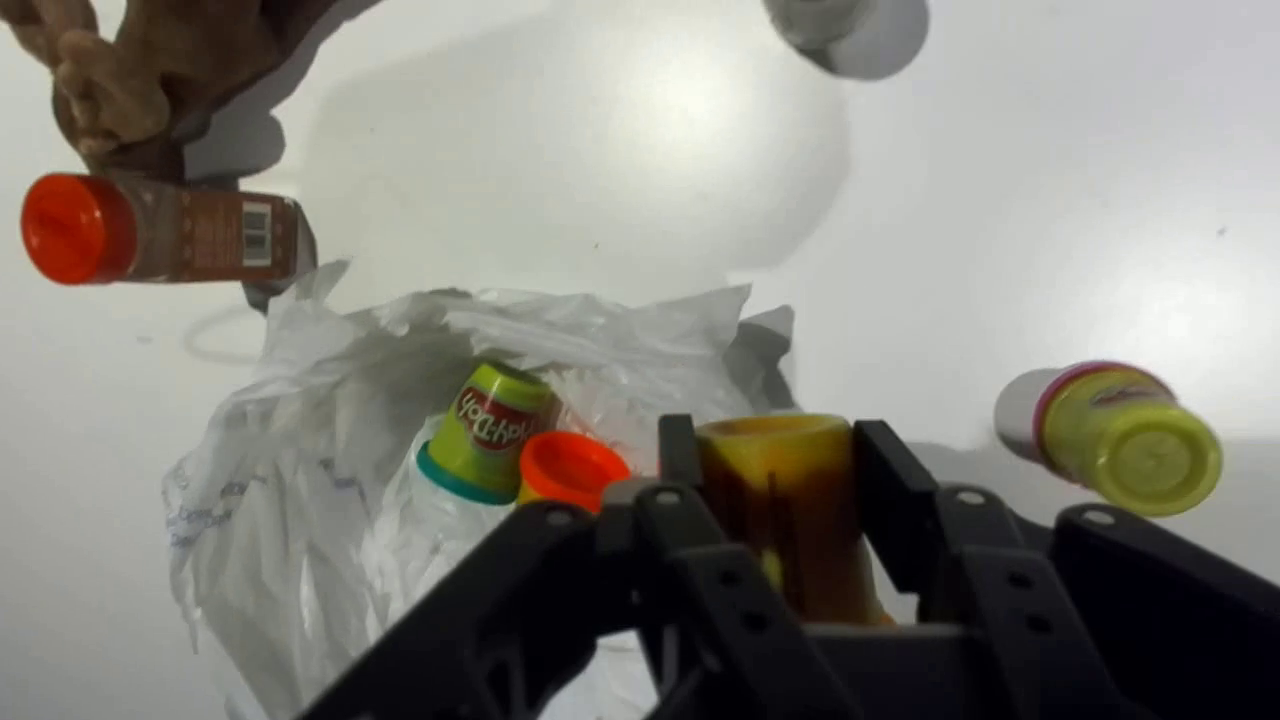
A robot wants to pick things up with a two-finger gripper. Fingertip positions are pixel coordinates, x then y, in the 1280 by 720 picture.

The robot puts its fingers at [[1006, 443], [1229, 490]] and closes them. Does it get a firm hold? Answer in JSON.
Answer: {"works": true}

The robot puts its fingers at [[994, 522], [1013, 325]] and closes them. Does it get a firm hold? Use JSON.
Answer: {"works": false, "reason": "misses"}

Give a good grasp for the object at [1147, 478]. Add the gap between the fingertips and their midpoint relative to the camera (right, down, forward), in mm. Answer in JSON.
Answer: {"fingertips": [[1040, 528], [1211, 341]], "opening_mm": 84, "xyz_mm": [165, 26, 254]}

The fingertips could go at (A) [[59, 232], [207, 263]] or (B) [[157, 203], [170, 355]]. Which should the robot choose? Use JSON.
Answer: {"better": "A", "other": "finger_hits_object"}

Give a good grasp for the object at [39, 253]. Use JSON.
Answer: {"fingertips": [[119, 132], [144, 326]]}

